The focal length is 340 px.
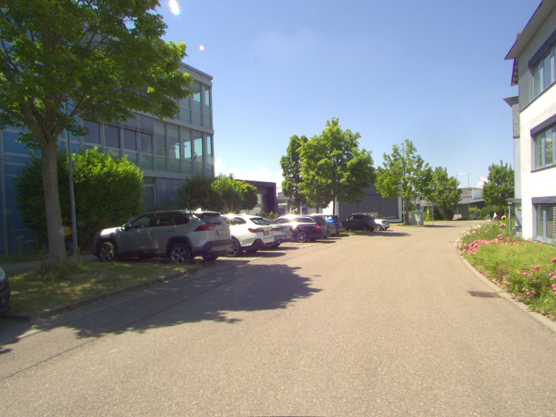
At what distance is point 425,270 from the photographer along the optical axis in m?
9.54

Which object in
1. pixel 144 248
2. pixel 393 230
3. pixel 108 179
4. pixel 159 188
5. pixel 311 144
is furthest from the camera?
pixel 393 230

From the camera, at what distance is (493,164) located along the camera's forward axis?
56.6m

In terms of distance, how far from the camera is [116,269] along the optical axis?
857 cm

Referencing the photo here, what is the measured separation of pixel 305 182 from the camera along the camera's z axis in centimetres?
2917

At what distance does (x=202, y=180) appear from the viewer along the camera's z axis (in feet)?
70.3

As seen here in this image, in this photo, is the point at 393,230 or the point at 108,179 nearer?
the point at 108,179

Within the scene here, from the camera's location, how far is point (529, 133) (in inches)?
663

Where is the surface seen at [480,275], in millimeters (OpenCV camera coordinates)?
(5167, 1647, 8542)

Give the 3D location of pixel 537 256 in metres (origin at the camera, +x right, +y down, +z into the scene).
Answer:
(5.88, 1.05, 7.56)

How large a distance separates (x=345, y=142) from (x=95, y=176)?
1720cm

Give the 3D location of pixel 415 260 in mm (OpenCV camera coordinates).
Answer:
(4703, 1724, 11521)

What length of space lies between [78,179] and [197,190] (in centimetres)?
835

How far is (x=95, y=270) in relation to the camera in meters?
8.24

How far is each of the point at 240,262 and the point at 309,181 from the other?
61.4 feet

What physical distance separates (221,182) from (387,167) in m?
26.8

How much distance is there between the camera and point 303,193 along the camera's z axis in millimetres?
28189

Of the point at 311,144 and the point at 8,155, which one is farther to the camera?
the point at 311,144

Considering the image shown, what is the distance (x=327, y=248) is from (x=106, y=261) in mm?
9213

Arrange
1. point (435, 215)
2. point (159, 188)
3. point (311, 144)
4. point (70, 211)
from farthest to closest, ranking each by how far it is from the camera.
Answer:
point (435, 215) → point (311, 144) → point (159, 188) → point (70, 211)

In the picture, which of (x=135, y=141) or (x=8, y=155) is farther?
(x=135, y=141)

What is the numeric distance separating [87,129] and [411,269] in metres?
9.33

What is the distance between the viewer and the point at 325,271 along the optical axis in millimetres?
9385
